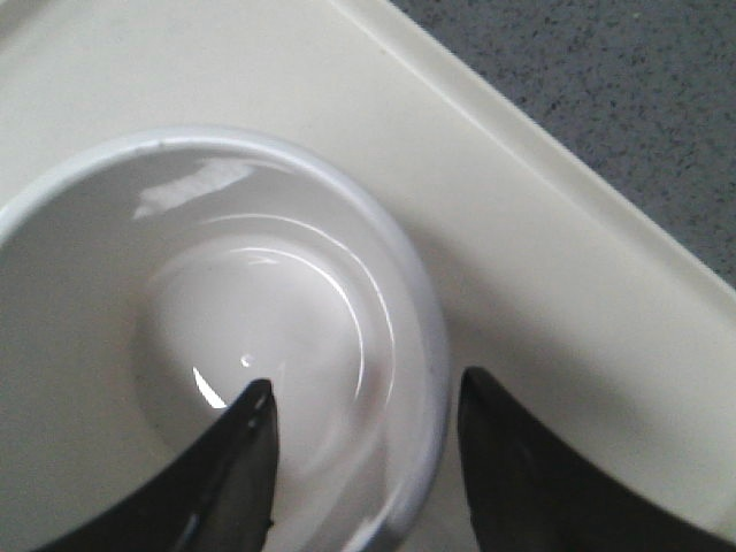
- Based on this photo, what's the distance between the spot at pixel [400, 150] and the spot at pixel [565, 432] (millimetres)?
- 114 mm.
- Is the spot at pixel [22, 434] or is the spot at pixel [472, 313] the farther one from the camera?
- The spot at pixel [472, 313].
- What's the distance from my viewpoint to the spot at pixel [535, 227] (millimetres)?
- 205 mm.
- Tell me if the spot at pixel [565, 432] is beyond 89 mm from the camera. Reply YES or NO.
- YES.
